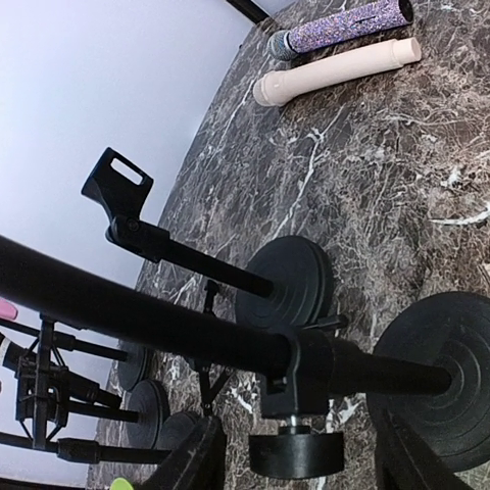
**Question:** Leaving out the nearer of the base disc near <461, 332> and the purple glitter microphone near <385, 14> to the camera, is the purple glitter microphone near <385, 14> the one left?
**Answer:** yes

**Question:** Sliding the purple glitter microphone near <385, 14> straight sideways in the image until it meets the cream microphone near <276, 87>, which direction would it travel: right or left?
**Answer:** left

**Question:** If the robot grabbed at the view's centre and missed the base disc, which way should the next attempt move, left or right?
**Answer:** right

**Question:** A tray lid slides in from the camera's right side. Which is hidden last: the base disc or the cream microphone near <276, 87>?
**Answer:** the cream microphone

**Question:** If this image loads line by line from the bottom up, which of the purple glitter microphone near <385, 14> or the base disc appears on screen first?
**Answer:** the base disc

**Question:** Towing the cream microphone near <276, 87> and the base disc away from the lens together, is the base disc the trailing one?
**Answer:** yes

